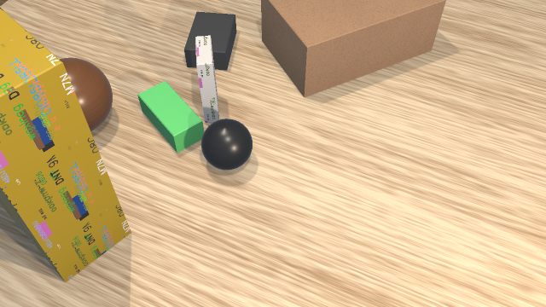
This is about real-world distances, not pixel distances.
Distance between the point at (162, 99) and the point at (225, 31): 105 millimetres
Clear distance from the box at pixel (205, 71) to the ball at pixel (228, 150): 24 millimetres
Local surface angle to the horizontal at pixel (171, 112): 0°
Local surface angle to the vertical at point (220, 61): 0°
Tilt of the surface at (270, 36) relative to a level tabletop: 90°
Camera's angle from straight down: 38°
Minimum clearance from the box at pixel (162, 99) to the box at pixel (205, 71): 10 millimetres
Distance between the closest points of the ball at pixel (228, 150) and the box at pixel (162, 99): 12 millimetres
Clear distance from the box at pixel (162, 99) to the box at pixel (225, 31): 44 millimetres
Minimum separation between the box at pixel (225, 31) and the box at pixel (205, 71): 33 millimetres
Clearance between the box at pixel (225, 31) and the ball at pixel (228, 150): 90 millimetres
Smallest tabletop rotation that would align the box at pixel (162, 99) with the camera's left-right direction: 52°
